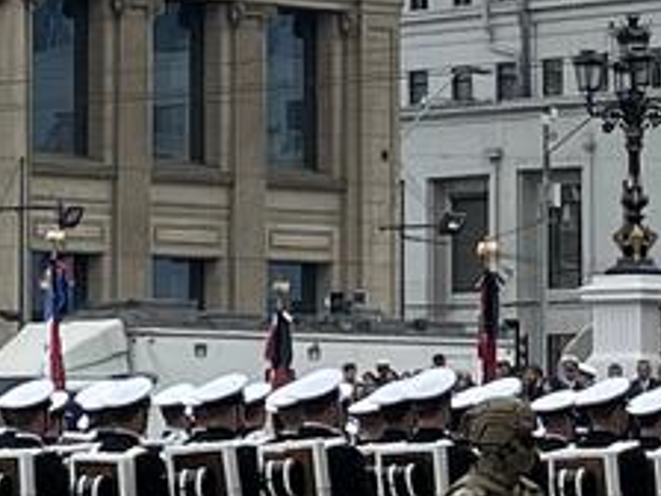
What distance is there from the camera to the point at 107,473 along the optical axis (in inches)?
778

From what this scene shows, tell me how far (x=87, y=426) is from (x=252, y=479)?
99.9 inches

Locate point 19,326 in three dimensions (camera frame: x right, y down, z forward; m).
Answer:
(-5.77, 1.45, 75.92)

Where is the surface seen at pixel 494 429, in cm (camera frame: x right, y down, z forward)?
(61, 68, 1524)

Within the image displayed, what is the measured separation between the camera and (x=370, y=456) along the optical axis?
19.1 meters

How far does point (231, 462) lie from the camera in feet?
63.1

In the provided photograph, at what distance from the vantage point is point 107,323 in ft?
193

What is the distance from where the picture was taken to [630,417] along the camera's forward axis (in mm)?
20656

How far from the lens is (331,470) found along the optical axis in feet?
61.8

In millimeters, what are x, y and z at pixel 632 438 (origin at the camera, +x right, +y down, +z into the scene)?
(1517, 954, 20470)

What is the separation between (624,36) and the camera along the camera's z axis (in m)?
44.3

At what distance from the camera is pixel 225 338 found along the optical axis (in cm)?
6071

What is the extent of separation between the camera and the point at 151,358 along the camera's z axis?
194ft
